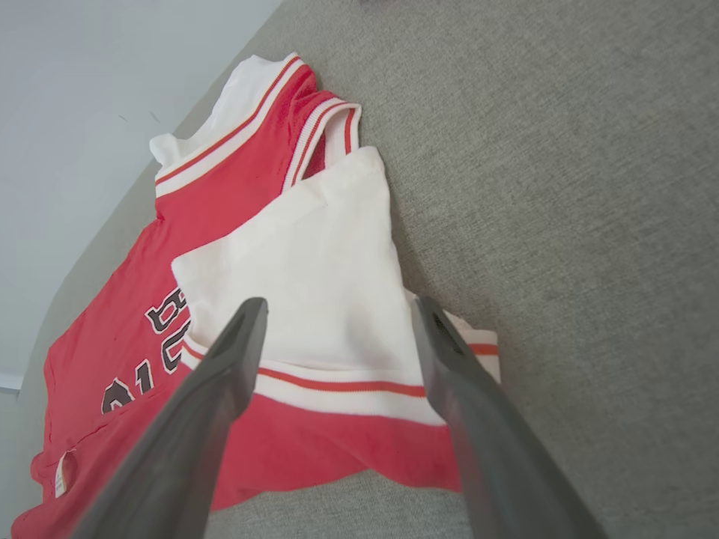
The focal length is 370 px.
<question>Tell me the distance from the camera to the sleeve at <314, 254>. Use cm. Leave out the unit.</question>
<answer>16.4</answer>
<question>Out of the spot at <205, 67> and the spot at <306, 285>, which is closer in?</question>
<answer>spot at <306, 285></answer>
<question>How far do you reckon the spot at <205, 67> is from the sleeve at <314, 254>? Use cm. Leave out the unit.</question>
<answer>50.4</answer>
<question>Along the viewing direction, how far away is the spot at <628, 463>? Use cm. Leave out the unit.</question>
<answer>8.7</answer>
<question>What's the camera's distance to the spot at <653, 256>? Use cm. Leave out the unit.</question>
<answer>9.7</answer>
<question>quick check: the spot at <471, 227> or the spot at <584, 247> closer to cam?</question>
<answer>spot at <584, 247></answer>
